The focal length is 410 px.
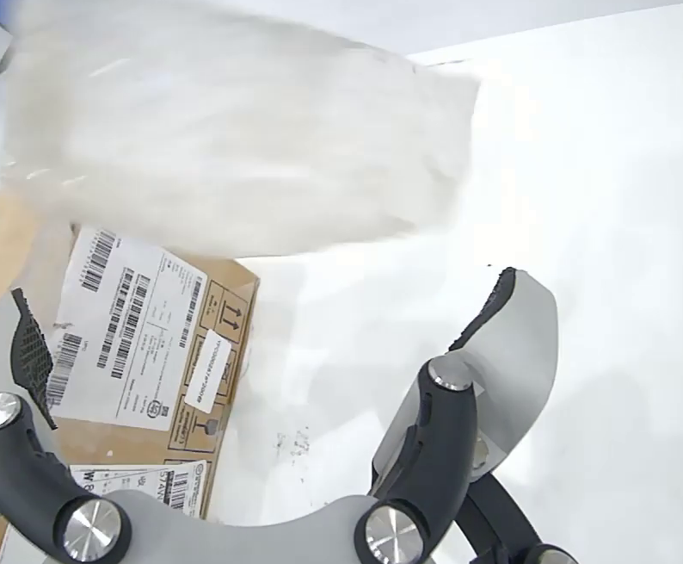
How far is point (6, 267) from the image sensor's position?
0.20 meters

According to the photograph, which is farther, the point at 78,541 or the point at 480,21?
the point at 480,21

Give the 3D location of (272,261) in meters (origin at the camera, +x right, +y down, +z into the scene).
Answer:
(-0.060, -0.015, 0.326)

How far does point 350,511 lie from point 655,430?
19.9cm

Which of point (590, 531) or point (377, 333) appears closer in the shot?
point (590, 531)

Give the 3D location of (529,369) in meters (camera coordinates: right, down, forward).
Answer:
(0.038, 0.018, 0.094)

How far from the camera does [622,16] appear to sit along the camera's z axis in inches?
10.96

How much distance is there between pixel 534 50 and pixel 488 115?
59 millimetres

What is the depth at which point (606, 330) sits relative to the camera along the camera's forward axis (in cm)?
22.7

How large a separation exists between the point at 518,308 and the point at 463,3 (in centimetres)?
144.5

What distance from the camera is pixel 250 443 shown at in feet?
0.91

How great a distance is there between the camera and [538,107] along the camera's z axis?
28.3 cm

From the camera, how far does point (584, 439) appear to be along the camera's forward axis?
0.705 feet

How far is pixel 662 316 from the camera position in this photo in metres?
0.22

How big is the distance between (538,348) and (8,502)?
0.339 ft

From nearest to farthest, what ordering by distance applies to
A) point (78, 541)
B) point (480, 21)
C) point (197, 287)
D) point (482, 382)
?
point (78, 541)
point (482, 382)
point (197, 287)
point (480, 21)

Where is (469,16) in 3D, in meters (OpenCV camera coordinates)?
(0.371, -0.767, 1.209)

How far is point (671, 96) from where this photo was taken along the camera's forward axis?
25.2 cm

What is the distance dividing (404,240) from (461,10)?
126.0cm

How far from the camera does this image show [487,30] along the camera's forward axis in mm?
1165

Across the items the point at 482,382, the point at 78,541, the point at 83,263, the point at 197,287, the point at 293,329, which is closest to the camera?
the point at 78,541

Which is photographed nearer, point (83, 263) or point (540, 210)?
point (83, 263)

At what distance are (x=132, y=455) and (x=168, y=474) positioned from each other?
3.5cm
